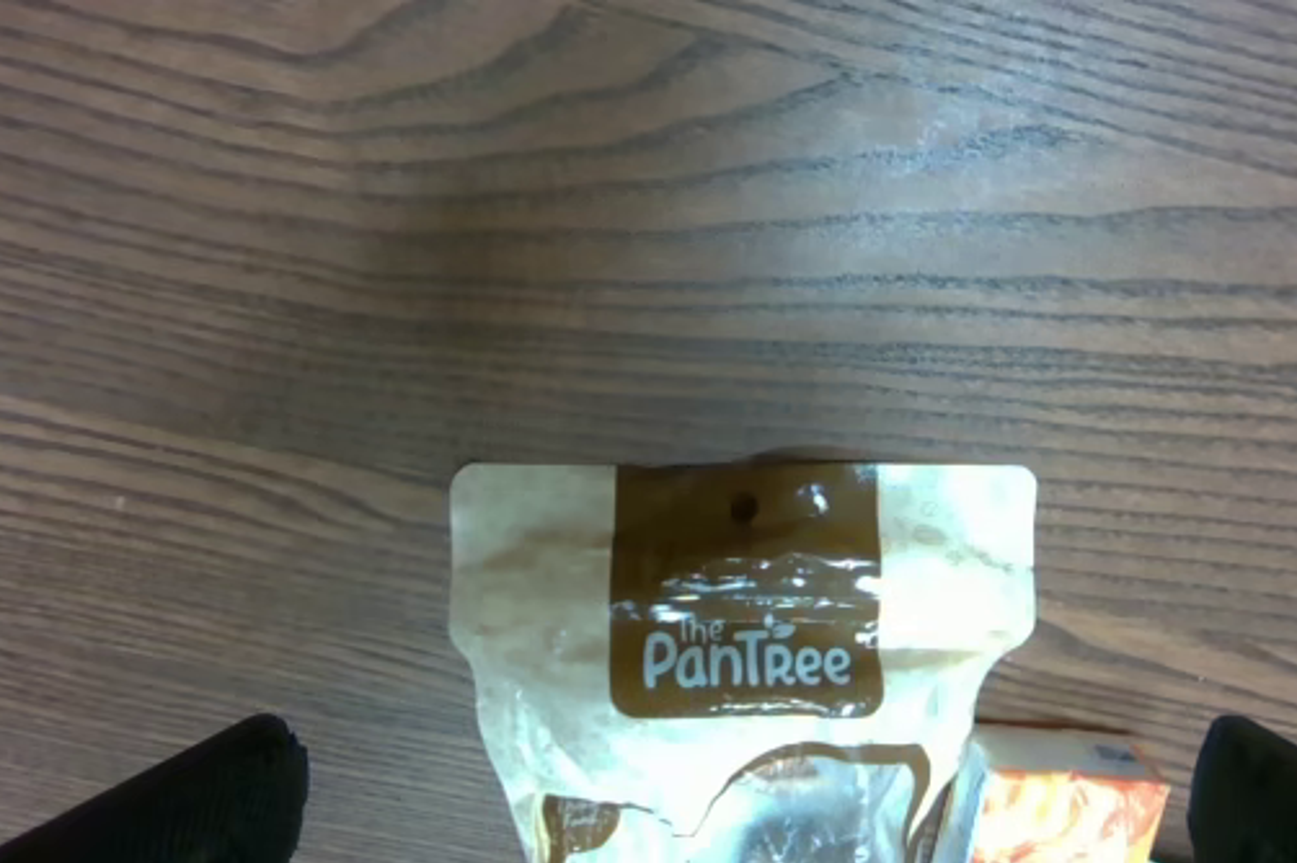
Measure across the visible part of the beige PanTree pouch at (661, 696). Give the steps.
True size ≈ 13.4 cm
Edge pixels: (479, 696), (975, 696)
Size in the image = 975 - 479 = 496 px
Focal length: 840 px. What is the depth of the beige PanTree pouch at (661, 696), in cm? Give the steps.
Depth = focal length * true size / size in the image = 840 * 13.4 / 496 = 22.7 cm
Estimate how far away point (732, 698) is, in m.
0.211
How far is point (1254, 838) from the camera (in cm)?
7.7
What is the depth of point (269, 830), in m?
0.088
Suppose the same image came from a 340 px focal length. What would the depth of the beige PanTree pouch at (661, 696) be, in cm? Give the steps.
Depth = focal length * true size / size in the image = 340 * 13.4 / 496 = 9.2 cm
